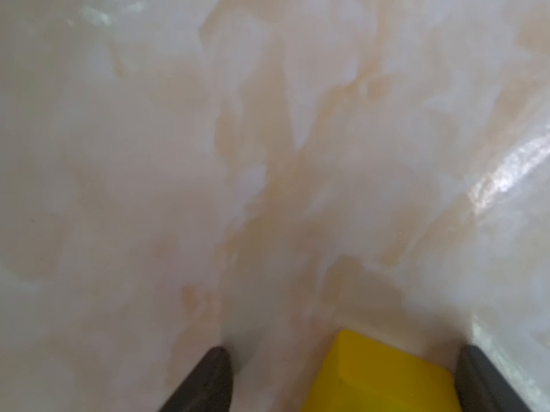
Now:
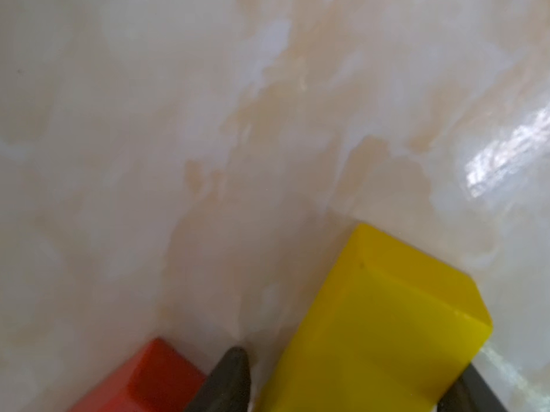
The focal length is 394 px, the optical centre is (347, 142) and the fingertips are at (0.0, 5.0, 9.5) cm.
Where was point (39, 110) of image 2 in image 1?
[49, 252]
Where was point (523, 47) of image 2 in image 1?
[473, 173]
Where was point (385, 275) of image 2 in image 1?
[362, 389]
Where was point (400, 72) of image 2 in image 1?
[366, 200]
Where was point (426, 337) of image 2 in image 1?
out of view
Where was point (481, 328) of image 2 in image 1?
out of view
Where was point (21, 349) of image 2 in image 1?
out of view
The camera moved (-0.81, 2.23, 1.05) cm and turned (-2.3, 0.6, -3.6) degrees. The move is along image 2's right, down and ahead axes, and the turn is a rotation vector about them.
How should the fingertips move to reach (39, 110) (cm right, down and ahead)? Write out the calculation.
Match in image 1: (49, 252)
Lens distortion: small, but non-square pixels can throw off triangulation
Depth by eye ≈ 8.4 cm
Right of the camera = (x - centre x) × depth / focal length = (39 - 347) × 8.4 / 394 = -6.6 cm
Down from the camera = (y - centre y) × depth / focal length = (110 - 142) × 8.4 / 394 = -0.7 cm
Offset = (right, down, depth) - fingertips = (-6.6, -0.7, 8.4) - (0.0, 5.0, 9.5) = (-6.6, -5.7, -1.1) cm
Between the fingers? no
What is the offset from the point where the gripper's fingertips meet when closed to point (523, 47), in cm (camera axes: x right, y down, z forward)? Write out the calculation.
Match in image 1: (473, 173)
Lens distortion: small
Without the rotation = (473, 173) rotated by (2.3, -0.6, 3.6) degrees = (466, 165)
Disparity in y = 165 - 47 = 118 px
Pixels from centre = 165 - 142 = 23 px
Depth = (focal length × move down - pixels from centre × move ahead) / disparity = (394 × 2.23 - 23 × 1.05) / 118 = (878.62 - 24.15) / 118 = 854.47 / 118 = 7.2 cm
Right of the camera ≈ 3.3 cm
Down from the camera ≈ -1.6 cm
Offset = (right, down, depth) - fingertips = (3.3, -1.6, 7.2) - (0.0, 5.0, 9.5) = (3.3, -6.6, -2.3) cm
Between the fingers? no
